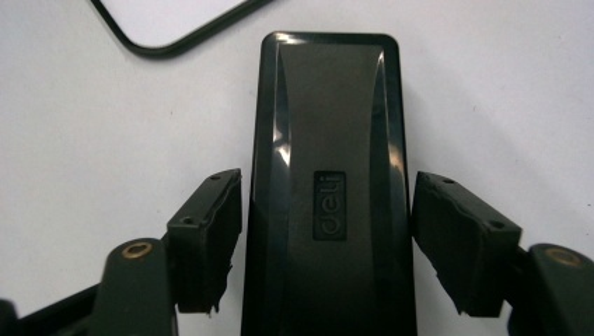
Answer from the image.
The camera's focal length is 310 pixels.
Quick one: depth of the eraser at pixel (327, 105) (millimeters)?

about 88 mm

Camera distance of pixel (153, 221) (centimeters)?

about 11.7 cm

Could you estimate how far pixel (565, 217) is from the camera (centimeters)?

about 11.9 cm

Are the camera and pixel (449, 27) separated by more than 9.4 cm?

yes

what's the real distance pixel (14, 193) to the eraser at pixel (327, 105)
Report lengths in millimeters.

about 127 mm

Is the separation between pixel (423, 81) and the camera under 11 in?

yes

